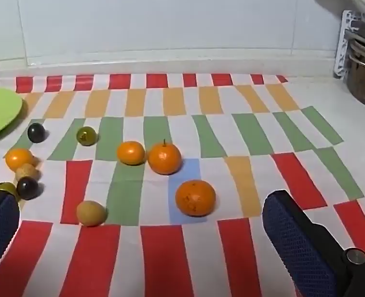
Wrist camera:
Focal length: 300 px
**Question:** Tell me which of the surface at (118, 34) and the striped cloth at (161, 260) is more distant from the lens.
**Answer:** The surface at (118, 34)

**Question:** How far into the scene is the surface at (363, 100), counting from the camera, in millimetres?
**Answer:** Around 539 millimetres

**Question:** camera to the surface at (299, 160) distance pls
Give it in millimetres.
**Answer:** Around 393 millimetres

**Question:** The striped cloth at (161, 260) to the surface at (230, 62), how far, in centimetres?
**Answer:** Around 45.2 centimetres

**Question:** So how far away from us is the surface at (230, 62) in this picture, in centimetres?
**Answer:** Around 60.0 centimetres

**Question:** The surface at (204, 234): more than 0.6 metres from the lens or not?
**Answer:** No

